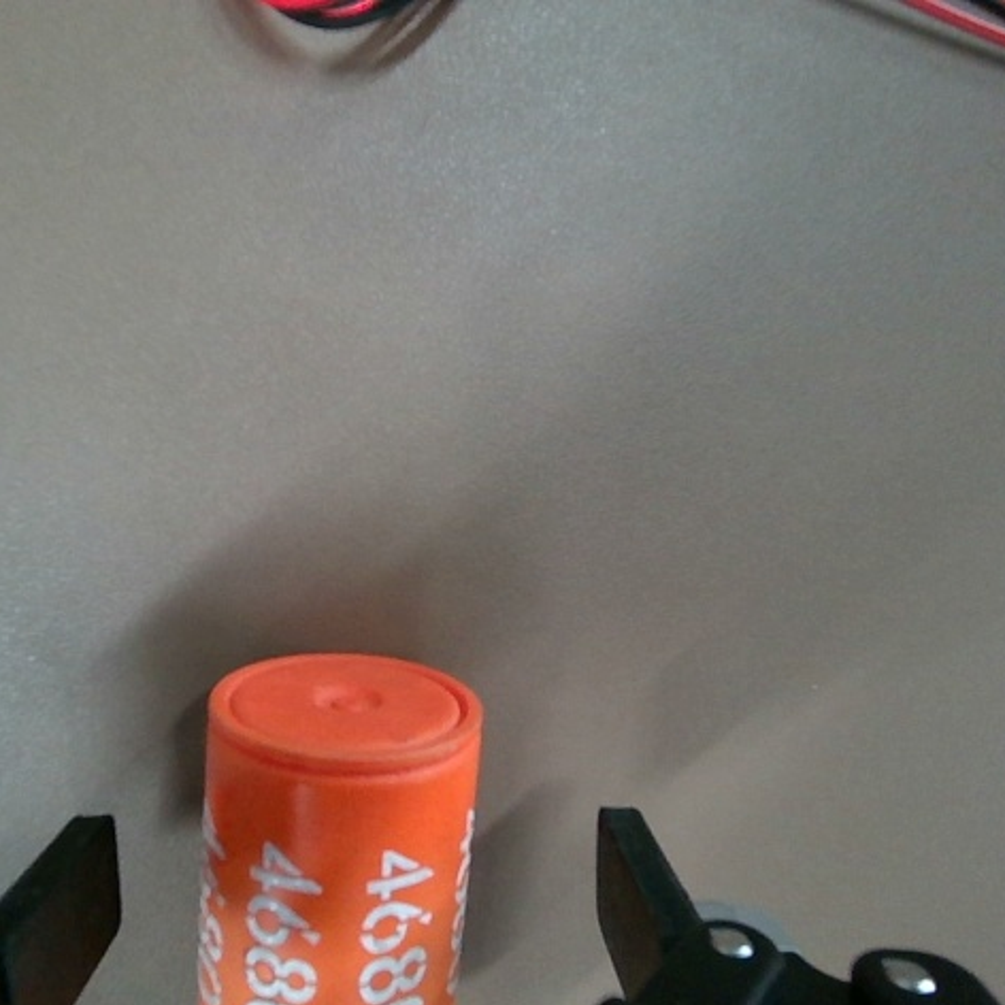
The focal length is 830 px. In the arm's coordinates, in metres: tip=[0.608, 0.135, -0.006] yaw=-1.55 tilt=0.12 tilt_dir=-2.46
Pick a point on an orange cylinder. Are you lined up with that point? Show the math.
Orange cylinder: at (339, 842)
Going straight down, the gripper lands at: (361, 832)
Gap right in the image ≈ -0.004 m
Gap up in the image ≈ 0.021 m
Image right, in the arm's axes = (cos(yaw), sin(yaw)) = (cos(-1.55), sin(-1.55)) = (0.021, -1.000)
Image up, in the arm's axes = (-sin(yaw), cos(yaw)) = (1.000, 0.021)
Move = gap right × image right + gap up × image up = -0.004 × (0.021, -1.000) + 0.021 × (1.000, 0.021) = (0.021, 0.004) m
Target = tip + move = (0.608, 0.135) + (0.021, 0.004) = (0.629, 0.139) m
Distance to move = √(0.021² + 0.004²) = 0.021 m
Lined up (within 0.02 m)? 0.021 ≥ 0.02, so no
